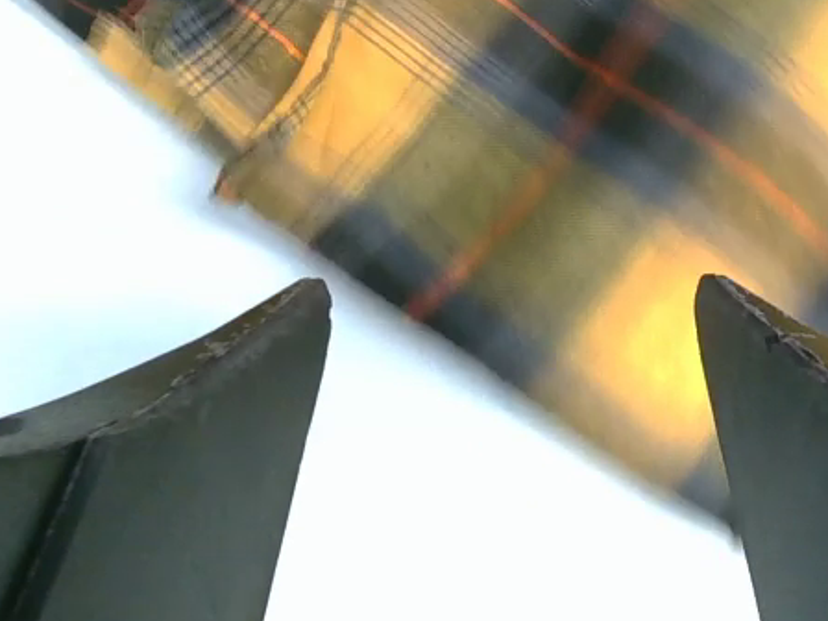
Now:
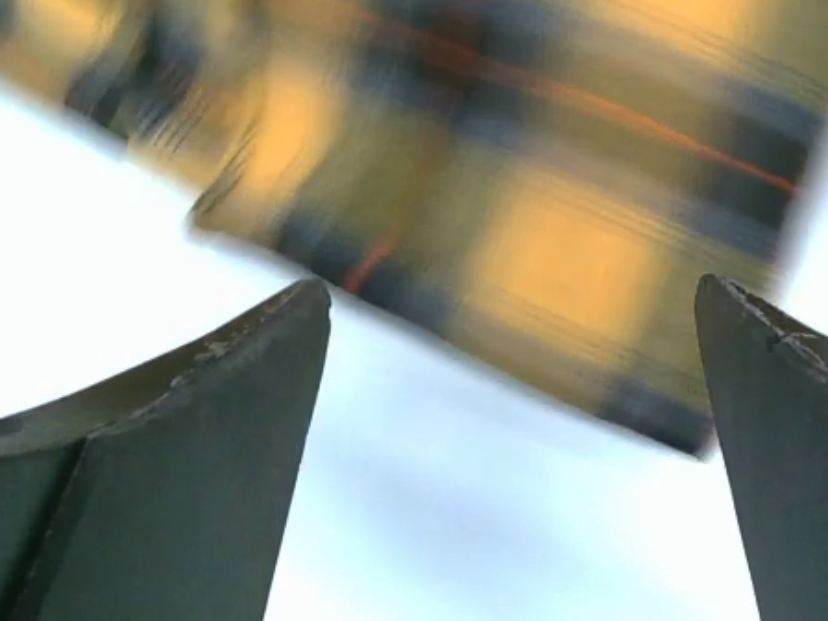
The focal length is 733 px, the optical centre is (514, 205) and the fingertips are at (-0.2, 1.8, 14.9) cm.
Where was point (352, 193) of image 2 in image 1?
[433, 201]
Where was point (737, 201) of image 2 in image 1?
out of view
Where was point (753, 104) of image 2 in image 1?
out of view
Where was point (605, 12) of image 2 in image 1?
[780, 82]
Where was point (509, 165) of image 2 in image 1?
[638, 215]
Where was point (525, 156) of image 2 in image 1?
[660, 209]
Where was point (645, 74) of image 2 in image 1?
[801, 158]
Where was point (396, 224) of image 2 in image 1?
[482, 251]
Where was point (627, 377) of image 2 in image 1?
[708, 456]
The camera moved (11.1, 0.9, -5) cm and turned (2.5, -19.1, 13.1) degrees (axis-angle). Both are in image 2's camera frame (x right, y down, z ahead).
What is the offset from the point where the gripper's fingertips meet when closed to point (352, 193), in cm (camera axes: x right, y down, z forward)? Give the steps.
In image 1: (433, 201)
Lens distortion: small
Without the rotation = (433, 201) rotated by (-2.5, 19.1, -13.1) degrees = (683, 224)
Shift in x = 683 - 352 = 331 px
Pixels from centre = 683 - 514 = 169 px
Depth = (focal length × move right - pixels from centre × move ahead) / shift = (733 × 11.1 - 169 × (-5)) / 331 = (8136.3 - (-845)) / 331 = 8981.3 / 331 = 27.1 cm
Right of the camera = (x - centre x) × depth / focal length = (352 - 514) × 27.1 / 733 = -6.0 cm
Down from the camera = (y - centre y) × depth / focal length = (193 - 205) × 27.1 / 733 = -0.4 cm
Offset = (right, down, depth) - fingertips = (-6.0, -0.4, 27.1) - (-0.2, 1.8, 14.9) = (-5.8, -2.2, 12.2) cm
Between the fingers? no
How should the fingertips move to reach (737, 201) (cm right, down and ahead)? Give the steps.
In image 1: out of view, so can't triangulate
Estimated depth ≈ 23.6 cm
Right of the camera = (x - centre x) × depth / focal length = (737 - 514) × 23.6 / 733 = 7.2 cm
Down from the camera = (y - centre y) × depth / focal length = (201 - 205) × 23.6 / 733 = -0.1 cm
Offset = (right, down, depth) - fingertips = (7.2, -0.1, 23.6) - (-0.2, 1.8, 14.9) = (7.4, -1.9, 8.7) cm
Between the fingers? no
